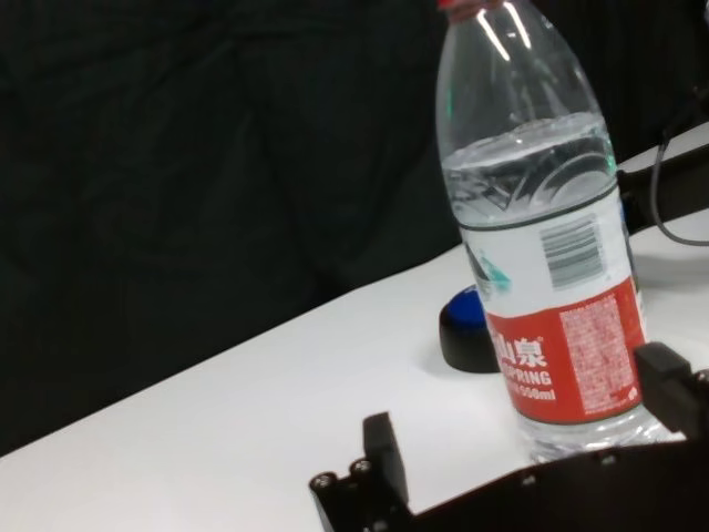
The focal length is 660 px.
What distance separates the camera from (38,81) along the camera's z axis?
1.578 feet

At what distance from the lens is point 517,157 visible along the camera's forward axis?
0.794 ft

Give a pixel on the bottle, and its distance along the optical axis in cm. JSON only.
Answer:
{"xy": [547, 243], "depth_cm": 24.9}

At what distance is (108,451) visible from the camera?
1.599 ft

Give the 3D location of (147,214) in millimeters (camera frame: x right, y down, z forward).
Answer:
(-175, -52, 545)

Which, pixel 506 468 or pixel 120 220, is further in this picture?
pixel 120 220

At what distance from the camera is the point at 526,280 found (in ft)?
0.84

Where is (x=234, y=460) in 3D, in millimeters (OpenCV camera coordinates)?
(-79, 113, 415)

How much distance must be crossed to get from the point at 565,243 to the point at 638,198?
6.95 inches

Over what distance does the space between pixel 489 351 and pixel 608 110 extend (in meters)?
0.46

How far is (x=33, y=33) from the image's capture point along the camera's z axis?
18.63 inches

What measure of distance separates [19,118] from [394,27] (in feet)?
1.05

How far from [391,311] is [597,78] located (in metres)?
0.38

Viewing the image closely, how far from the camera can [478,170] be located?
0.25 m

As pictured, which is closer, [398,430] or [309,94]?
[398,430]

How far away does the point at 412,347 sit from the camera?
0.48 m

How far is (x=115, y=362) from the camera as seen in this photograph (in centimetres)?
56.6

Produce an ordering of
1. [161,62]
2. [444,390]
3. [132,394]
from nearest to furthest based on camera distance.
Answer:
[444,390]
[161,62]
[132,394]
